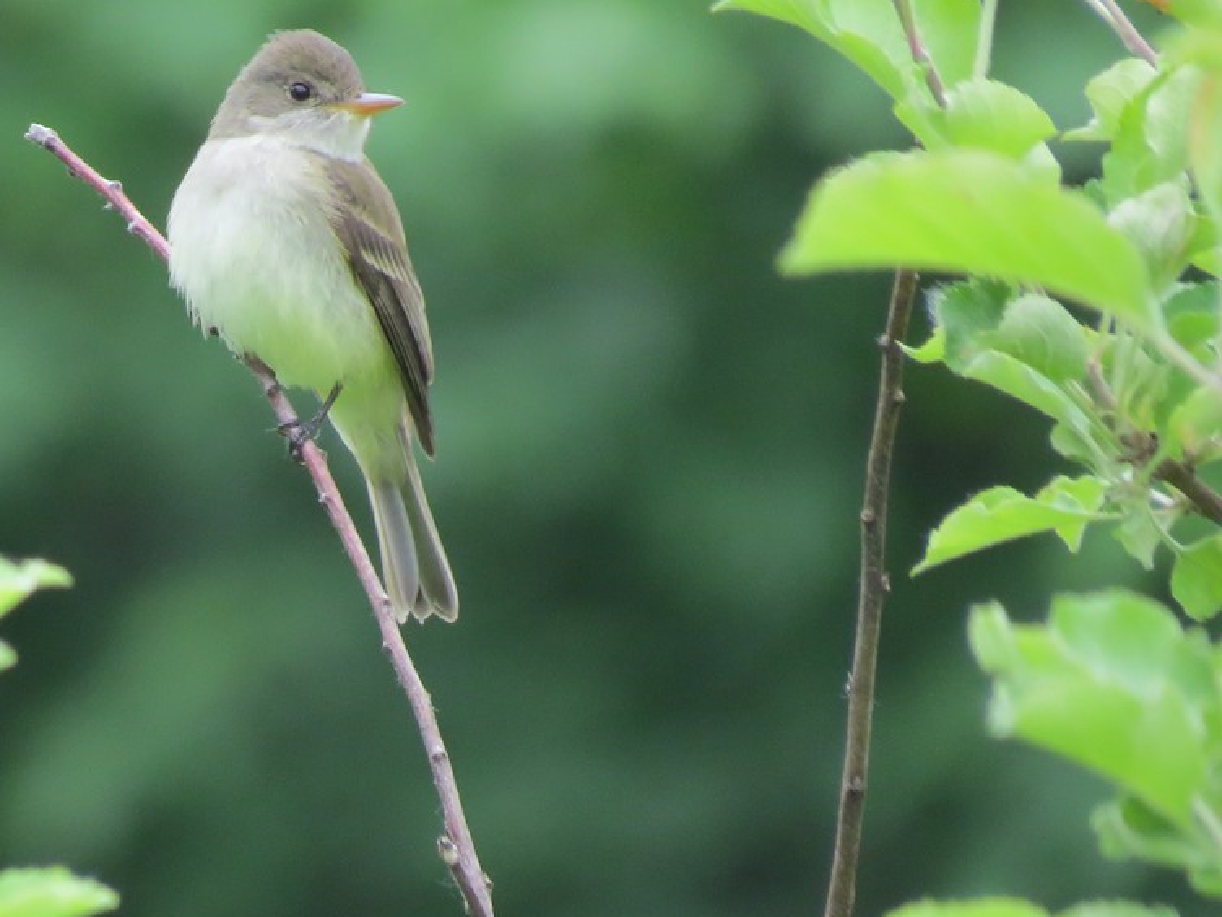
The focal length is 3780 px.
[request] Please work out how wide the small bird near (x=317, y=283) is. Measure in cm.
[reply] 5
